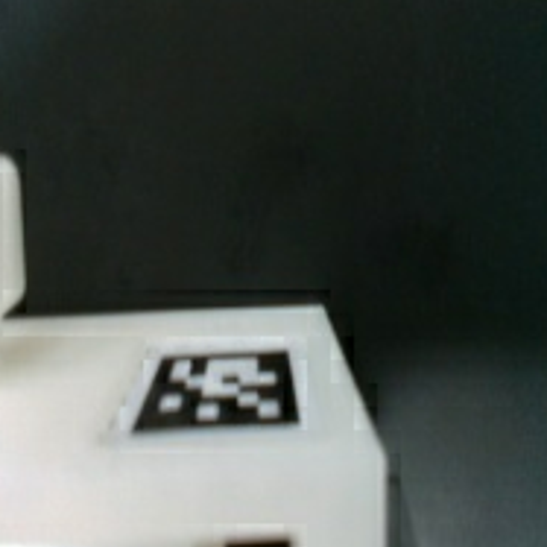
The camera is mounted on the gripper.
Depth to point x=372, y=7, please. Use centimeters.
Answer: 8.2 centimeters
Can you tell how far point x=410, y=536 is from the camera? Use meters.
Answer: 0.094 meters
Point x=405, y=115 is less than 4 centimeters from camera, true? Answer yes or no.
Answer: No
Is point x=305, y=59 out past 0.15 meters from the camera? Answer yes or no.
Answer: No
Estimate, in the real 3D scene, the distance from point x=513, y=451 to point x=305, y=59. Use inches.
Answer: 2.3 inches
